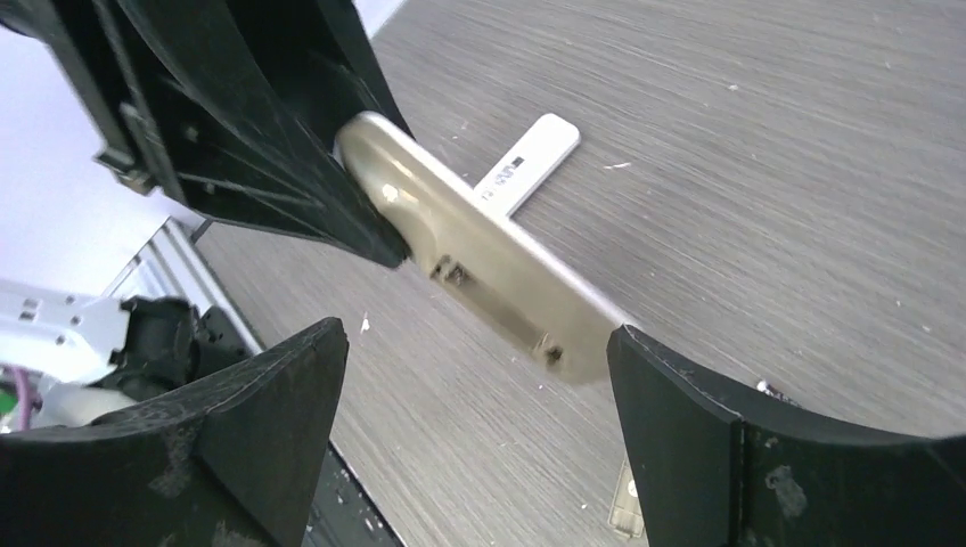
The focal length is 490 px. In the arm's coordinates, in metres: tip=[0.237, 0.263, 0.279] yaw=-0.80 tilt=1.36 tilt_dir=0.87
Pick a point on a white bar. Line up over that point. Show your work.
White bar: pixel (548, 141)
Where the gripper would land: (620, 441)
Offset right in the picture ≈ -0.033 m
Offset up in the picture ≈ 0.275 m
Picture right, in the arm's axes = (cos(yaw), sin(yaw)) = (cos(-0.80), sin(-0.80)) = (0.697, -0.717)
Picture up, in the arm's axes = (-sin(yaw), cos(yaw)) = (0.717, 0.697)
Move = offset right × picture right + offset up × picture up = -0.033 × (0.697, -0.717) + 0.275 × (0.717, 0.697) = (0.174, 0.215) m
New position = tip + move = (0.237, 0.263) + (0.174, 0.215) = (0.411, 0.478) m
Length of the move = √(0.174² + 0.215²) = 0.277 m
Lined up already (within 0.02 m)? 0.277 ≥ 0.02, so no
